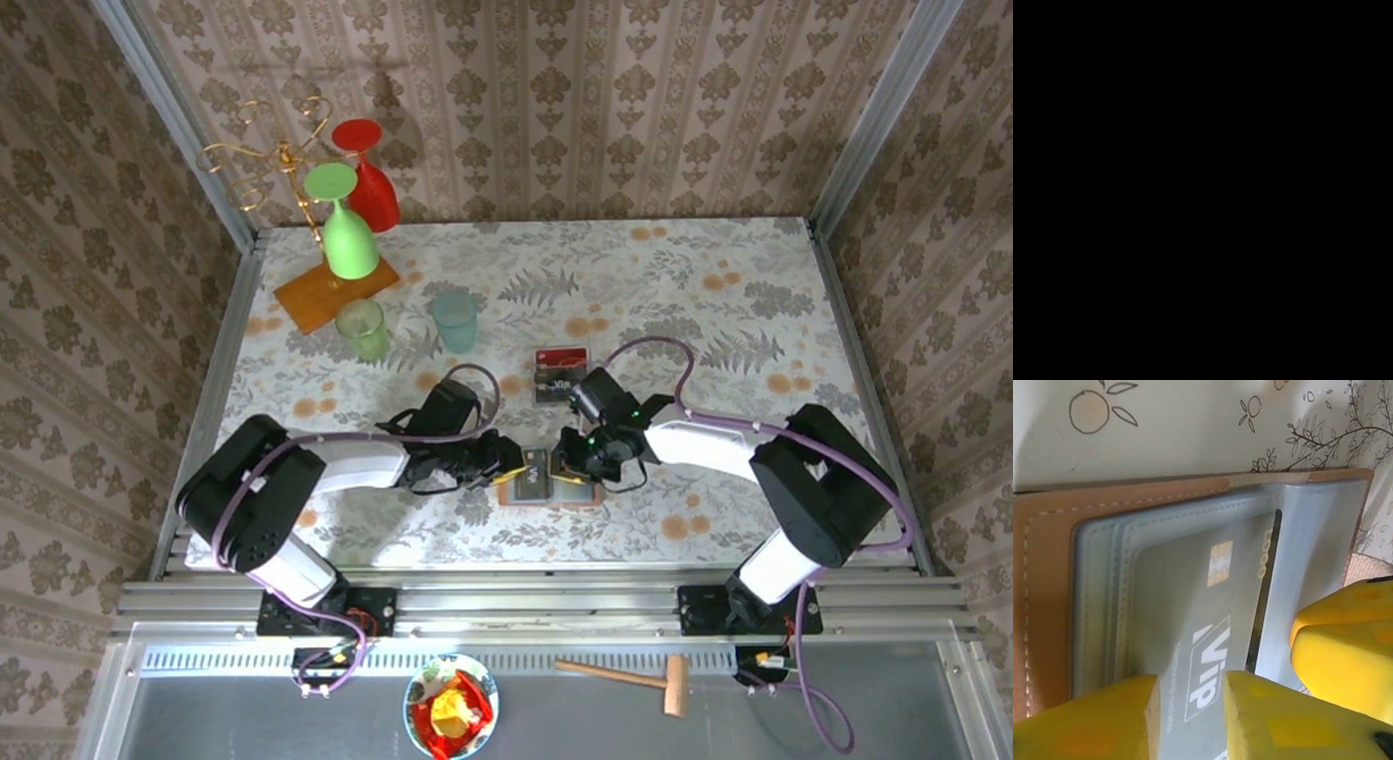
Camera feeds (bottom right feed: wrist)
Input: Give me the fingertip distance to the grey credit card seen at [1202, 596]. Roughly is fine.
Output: Looks like 2 cm.
